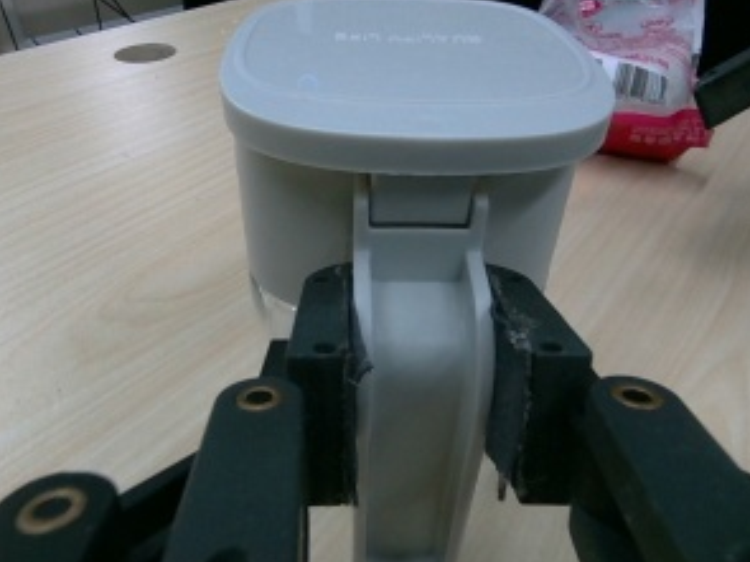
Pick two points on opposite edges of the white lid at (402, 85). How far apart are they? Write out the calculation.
Physical size: about 6.4 cm
Endpoints: (222, 85), (608, 85)
Size in pixels = 608 - 222 = 386 px
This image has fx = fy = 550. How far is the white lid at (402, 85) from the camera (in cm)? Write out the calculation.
Distance = focal length * physical size / size in pixels = 550 * 6.4 / 386 = 9.1 cm
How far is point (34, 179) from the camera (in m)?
0.29
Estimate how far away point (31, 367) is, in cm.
19.1
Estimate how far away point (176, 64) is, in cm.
43.1
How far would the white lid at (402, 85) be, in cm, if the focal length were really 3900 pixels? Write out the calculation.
Distance = focal length * physical size / size in pixels = 3900 * 6.4 / 386 = 64.7 cm
